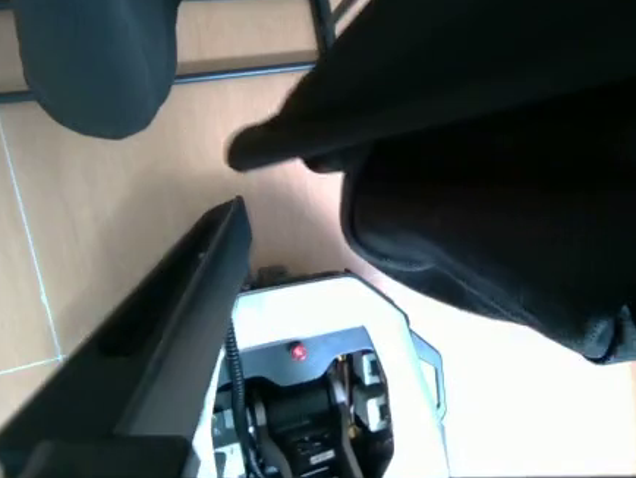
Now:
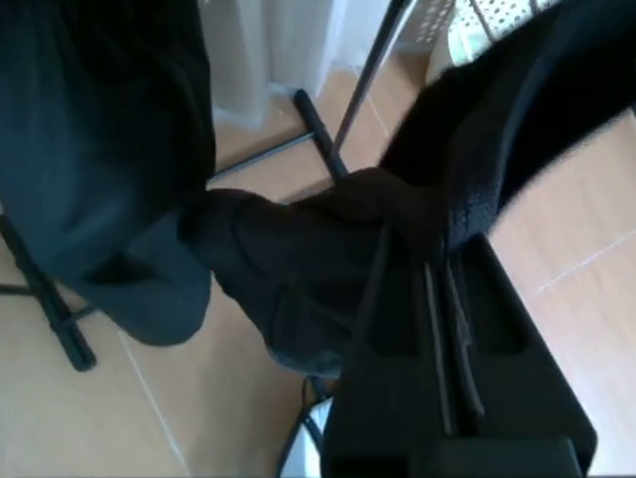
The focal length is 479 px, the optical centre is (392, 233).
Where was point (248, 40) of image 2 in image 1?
out of view
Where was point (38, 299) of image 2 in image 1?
out of view
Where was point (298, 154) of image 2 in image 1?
[286, 12]
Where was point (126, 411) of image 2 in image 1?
out of view
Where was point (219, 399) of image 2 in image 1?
[115, 261]
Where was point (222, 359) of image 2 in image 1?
[131, 217]
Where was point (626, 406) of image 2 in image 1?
[536, 384]
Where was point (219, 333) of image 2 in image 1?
[135, 185]
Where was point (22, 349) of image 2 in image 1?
out of view
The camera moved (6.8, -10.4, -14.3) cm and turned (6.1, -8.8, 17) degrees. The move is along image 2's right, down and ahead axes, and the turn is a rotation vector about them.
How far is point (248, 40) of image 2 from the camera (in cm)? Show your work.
In image 1: out of view, so can't triangulate
Estimated depth ≈ 86.2 cm
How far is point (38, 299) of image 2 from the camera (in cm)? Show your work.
In image 1: out of view, so can't triangulate
Estimated depth ≈ 109.4 cm
